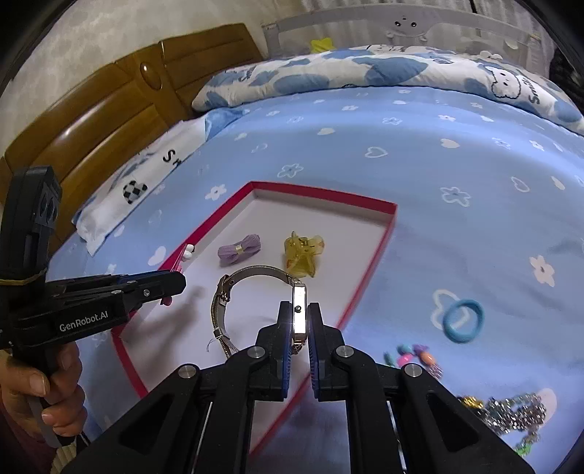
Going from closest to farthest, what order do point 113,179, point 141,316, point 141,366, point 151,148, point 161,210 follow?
point 141,366
point 141,316
point 161,210
point 113,179
point 151,148

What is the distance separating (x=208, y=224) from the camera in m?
0.27

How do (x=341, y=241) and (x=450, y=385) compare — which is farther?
(x=341, y=241)

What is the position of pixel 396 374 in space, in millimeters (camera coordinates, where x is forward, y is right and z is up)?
(63, 34, -43)

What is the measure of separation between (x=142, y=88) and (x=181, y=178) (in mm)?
700

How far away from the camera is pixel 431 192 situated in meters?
0.23

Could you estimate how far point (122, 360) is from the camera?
160mm

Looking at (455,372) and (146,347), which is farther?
(146,347)

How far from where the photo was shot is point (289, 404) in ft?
0.37

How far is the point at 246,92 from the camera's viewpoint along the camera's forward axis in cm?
77.2

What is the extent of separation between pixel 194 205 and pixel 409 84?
75.8 centimetres

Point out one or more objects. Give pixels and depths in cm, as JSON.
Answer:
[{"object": "red-rimmed tray", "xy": [390, 226], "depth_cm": 19.5}]

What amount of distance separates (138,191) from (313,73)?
718mm

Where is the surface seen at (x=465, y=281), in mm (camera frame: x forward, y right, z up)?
(155, 148, -28)

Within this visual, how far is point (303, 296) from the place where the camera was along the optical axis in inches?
4.63

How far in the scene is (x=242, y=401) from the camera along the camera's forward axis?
0.05 meters

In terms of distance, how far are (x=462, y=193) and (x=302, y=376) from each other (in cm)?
26.7

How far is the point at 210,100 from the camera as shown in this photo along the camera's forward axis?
2.672 feet
